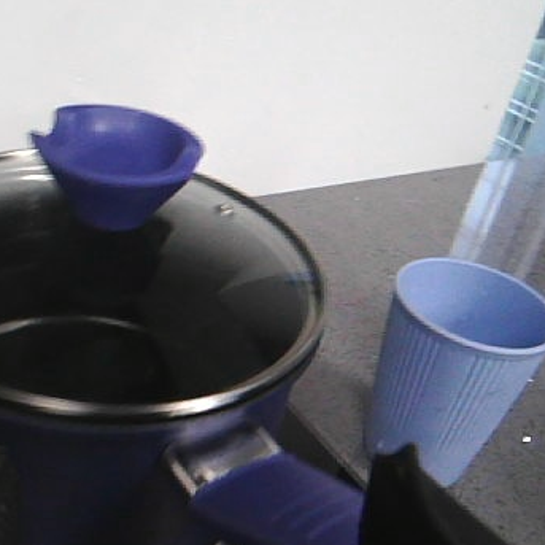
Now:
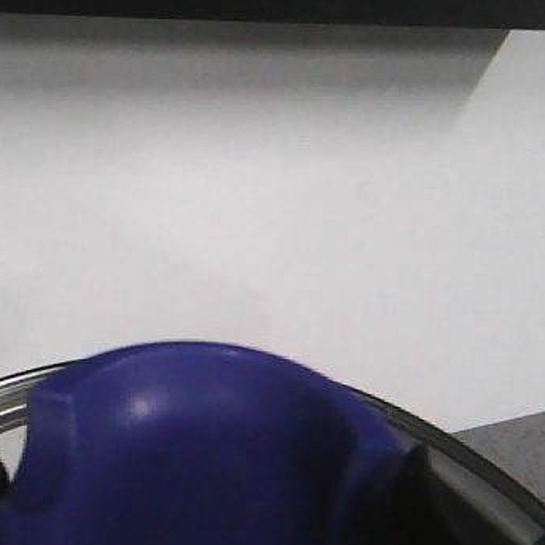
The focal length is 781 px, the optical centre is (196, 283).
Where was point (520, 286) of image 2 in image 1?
[288, 57]
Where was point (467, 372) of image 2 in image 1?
[253, 138]
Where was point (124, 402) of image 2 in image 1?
moved
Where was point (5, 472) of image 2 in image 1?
on the gripper
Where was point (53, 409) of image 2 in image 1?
moved
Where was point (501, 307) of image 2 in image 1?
[274, 76]
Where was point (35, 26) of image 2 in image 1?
out of view
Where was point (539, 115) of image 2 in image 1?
out of view
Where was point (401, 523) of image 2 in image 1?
on the gripper
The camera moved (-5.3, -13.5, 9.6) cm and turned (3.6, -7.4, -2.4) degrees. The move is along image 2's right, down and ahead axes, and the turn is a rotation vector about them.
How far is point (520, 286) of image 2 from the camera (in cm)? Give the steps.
Match in image 1: (288, 57)
Lens distortion: small
Without the rotation = (288, 57) rotated by (-3.6, 7.4, 2.4) degrees = (399, 111)
Disparity in y = 111 - 286 = -175 px
Pixels from centre = 111 - 283 = -172 px
Depth = (focal length × move down - pixels from centre × move ahead) / disparity = (781 × (-13.5) - (-172) × 9.6) / (-175) = (-10543.5 - (-1651.2)) / (-175) = -8892.3 / (-175) = 50.8 cm
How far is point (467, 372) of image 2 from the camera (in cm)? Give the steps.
Match in image 1: (253, 138)
Lens distortion: small
Without the rotation = (253, 138) rotated by (-3.6, 7.4, 2.4) degrees = (360, 191)
Disparity in y = 191 - 372 = -181 px
Pixels from centre = 191 - 283 = -92 px
Depth = (focal length × move down - pixels from centre × move ahead) / disparity = (781 × (-13.5) - (-92) × 9.6) / (-181) = (-10543.5 - (-883.2)) / (-181) = -9660.3 / (-181) = 53.4 cm
